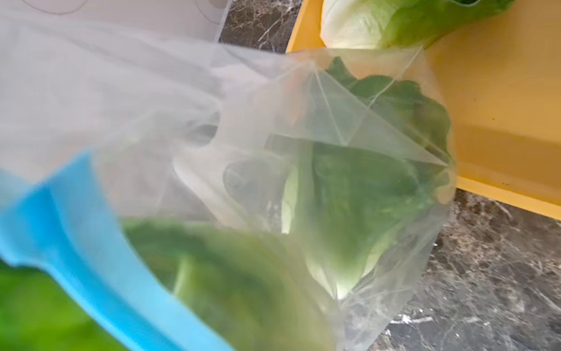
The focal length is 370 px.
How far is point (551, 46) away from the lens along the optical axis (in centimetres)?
29.6

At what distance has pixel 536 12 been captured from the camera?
309mm

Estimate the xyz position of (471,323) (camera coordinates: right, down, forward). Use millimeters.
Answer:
(163, 117, 292)

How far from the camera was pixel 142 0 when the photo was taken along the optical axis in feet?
1.943

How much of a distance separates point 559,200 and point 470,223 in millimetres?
68

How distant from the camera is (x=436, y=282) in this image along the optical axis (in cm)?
31.8

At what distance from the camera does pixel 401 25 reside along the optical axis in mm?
326

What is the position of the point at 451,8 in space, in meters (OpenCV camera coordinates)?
(0.134, -0.120, 0.287)

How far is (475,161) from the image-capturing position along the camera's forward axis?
0.315 meters

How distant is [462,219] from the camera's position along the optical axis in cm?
31.5

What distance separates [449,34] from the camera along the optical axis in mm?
357

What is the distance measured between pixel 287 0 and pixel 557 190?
0.401 metres

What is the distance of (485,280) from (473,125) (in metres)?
0.129

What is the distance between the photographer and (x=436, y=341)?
30.7 cm

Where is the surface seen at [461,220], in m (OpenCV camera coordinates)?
(0.163, 0.038, 0.316)
